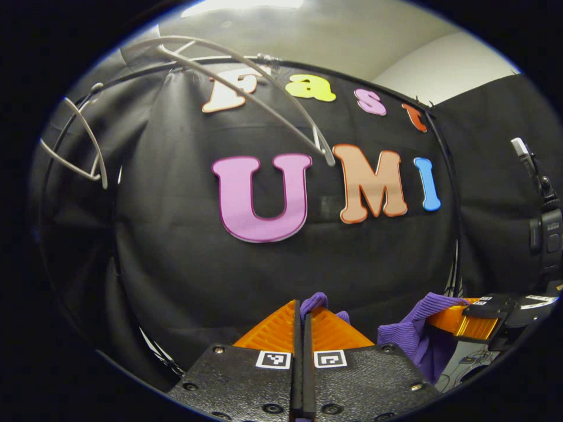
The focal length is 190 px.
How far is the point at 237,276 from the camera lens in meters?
0.486

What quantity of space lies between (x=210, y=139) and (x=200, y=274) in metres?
0.476

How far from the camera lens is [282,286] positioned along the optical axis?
0.506 m

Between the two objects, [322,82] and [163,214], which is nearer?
[163,214]

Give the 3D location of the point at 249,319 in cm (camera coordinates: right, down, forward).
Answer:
(-10.4, 35.9, 46.2)

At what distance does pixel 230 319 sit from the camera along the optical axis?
0.449 metres

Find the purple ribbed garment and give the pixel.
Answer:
[414,340]

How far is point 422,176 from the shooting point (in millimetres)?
641

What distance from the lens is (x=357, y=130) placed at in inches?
24.70

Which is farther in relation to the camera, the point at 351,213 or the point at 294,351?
the point at 351,213

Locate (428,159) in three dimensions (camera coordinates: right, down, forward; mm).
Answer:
(723, -301, 686)

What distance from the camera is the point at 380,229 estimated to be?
0.580 meters

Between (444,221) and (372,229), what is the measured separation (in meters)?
0.453

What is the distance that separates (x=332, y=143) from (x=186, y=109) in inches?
22.86

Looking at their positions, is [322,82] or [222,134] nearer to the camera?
[222,134]

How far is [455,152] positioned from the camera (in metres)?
0.714

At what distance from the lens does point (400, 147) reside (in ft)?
2.138

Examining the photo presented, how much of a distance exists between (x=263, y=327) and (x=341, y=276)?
513 mm
